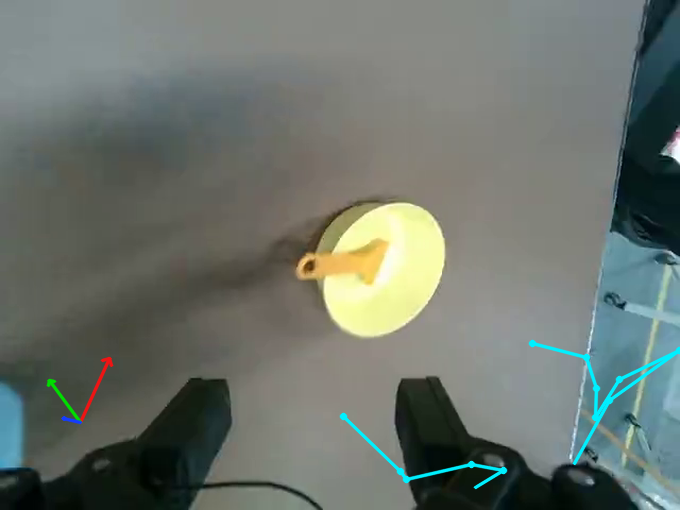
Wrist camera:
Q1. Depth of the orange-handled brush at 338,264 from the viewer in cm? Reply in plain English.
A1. The range from the camera to the orange-handled brush at 338,264 is 32 centimetres.

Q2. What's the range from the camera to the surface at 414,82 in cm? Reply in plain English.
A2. Relative to the camera, the surface at 414,82 sits at a depth of 34 centimetres.

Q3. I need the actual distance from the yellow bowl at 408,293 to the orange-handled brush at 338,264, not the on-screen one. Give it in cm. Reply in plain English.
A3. As the crow flies, the yellow bowl at 408,293 to the orange-handled brush at 338,264 is 10 centimetres.

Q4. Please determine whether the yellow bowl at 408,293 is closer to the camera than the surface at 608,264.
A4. Yes

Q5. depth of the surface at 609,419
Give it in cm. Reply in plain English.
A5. From the lens, the surface at 609,419 is about 268 centimetres away.

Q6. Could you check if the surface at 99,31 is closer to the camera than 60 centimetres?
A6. Yes

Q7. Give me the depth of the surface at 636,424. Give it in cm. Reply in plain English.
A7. In camera coordinates, the surface at 636,424 has a depth of 270 centimetres.

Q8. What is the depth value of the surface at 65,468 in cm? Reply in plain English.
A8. The z-distance from the camera to the surface at 65,468 is 32 centimetres.

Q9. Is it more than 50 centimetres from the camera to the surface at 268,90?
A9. No

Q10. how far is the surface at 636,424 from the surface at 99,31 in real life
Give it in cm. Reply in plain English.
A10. Measured in 3D, the distance from the surface at 99,31 to the surface at 636,424 is 345 centimetres.

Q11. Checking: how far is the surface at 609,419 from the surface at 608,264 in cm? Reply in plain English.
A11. The direct distance between the surface at 609,419 and the surface at 608,264 works out to 132 centimetres.

